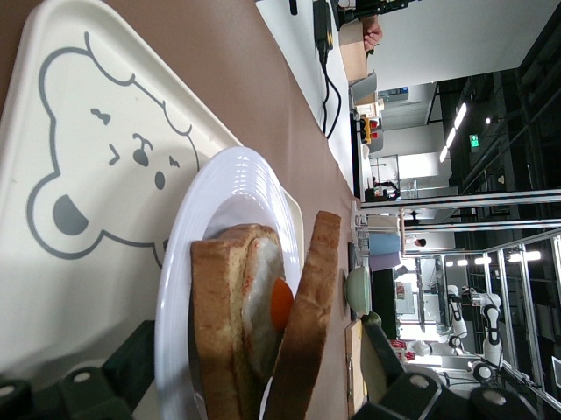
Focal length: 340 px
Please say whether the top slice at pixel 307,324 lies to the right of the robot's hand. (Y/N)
Y

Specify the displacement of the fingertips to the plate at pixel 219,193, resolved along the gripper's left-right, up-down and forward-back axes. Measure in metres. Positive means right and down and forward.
(-0.024, -0.071, 0.026)

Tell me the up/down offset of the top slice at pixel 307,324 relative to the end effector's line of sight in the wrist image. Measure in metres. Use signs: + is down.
-0.013

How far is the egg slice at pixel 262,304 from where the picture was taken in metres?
0.195

